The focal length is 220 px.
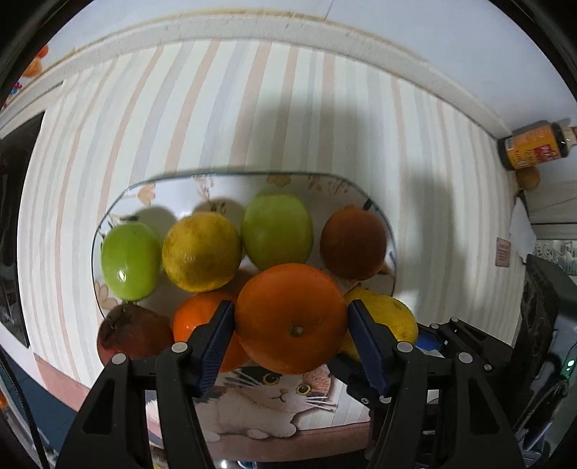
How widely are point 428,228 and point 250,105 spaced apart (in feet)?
0.783

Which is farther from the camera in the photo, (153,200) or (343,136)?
(343,136)

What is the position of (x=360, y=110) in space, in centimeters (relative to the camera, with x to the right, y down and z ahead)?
(8.0, -15.2, 20.8)

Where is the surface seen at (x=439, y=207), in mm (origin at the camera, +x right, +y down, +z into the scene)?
(185, -47, 226)

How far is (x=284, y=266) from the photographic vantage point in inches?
4.55

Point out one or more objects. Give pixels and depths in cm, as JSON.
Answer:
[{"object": "dark red fruit", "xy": [130, 334], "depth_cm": 10.8}, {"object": "floral plate", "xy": [310, 182], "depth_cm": 17.4}]

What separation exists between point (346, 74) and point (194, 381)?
0.310 metres

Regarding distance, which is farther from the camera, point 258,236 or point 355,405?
point 355,405

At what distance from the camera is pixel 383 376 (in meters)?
0.064

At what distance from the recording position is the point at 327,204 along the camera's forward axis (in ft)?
0.612

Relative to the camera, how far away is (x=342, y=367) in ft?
0.393

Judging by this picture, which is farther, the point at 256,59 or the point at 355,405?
the point at 355,405

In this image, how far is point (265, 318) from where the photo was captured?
0.326ft

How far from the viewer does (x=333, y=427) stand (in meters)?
0.210

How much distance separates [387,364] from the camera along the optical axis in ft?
0.217

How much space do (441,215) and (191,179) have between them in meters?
0.274

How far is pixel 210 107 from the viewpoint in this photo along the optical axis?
18.2 cm

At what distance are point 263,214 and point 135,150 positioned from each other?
163 mm
